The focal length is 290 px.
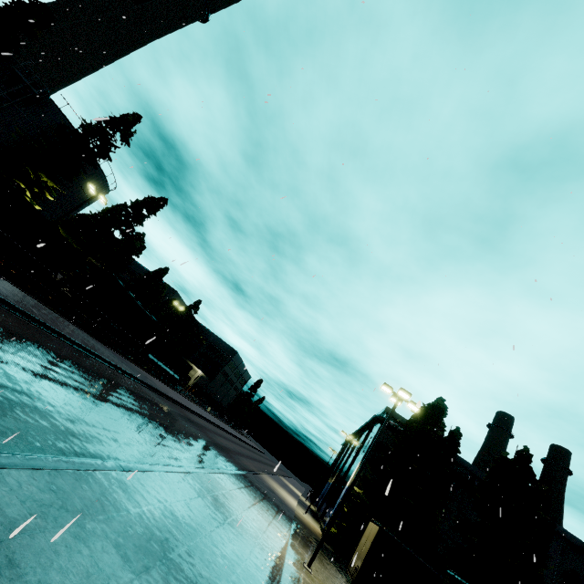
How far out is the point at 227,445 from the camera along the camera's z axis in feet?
118

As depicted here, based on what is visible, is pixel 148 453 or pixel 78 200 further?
pixel 78 200

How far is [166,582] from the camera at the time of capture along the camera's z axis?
5.25m

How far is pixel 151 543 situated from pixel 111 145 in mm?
36823

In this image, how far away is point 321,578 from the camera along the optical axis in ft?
47.3

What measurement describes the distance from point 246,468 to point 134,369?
15.6m

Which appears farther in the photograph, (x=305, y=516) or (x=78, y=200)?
(x=78, y=200)

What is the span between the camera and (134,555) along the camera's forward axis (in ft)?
17.2

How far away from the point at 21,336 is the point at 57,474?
9.64m

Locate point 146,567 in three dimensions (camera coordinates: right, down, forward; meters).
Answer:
(-2.59, 4.90, 5.20)

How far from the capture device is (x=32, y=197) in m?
29.4

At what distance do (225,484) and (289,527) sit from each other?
6634mm

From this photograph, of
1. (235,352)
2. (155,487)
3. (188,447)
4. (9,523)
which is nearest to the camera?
(9,523)

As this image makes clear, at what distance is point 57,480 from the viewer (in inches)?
213

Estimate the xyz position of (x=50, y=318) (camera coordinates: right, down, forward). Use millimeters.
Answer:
(-15369, 1714, 18594)

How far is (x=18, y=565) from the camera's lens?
3512 millimetres

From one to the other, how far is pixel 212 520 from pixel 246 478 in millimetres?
15039

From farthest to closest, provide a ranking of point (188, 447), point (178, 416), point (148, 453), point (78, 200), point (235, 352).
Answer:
point (235, 352), point (78, 200), point (178, 416), point (188, 447), point (148, 453)

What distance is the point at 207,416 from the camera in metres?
48.1

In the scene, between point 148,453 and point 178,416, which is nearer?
point 148,453

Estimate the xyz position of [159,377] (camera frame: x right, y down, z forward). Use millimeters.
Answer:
(-18685, 12007, 41094)

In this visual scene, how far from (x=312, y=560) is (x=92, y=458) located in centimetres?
1236

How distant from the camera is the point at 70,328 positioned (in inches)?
843
